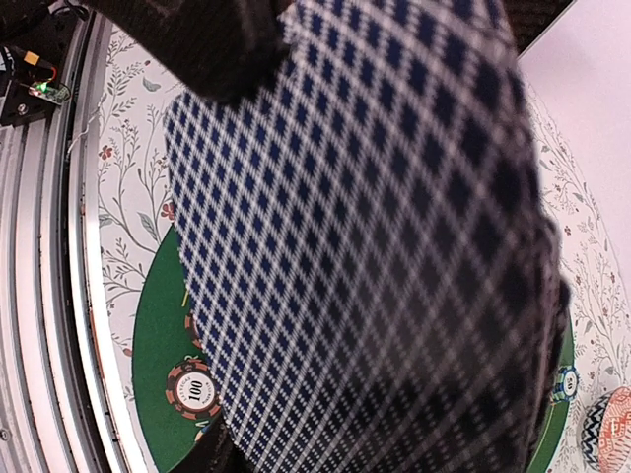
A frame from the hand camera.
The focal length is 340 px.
Input: distance from camera to the point at (94,163)? Use inches. A rough figure will do.
Output: 10 inches
Input: distance from camera to the point at (78,205)? Use inches. A rough figure will do.
Output: 10 inches
Input: distance from camera to the point at (211,271)? Use inches. A rough figure will do.
Output: 2 inches
Input: distance from camera to the point at (76,79)? Use inches. A rough figure will do.
Output: 12 inches
Input: distance from camera to the point at (93,325)? Use inches. A rough figure will do.
Output: 9 inches
Input: distance from camera to the point at (153,212)? Use inches. A rough figure will do.
Output: 10 inches
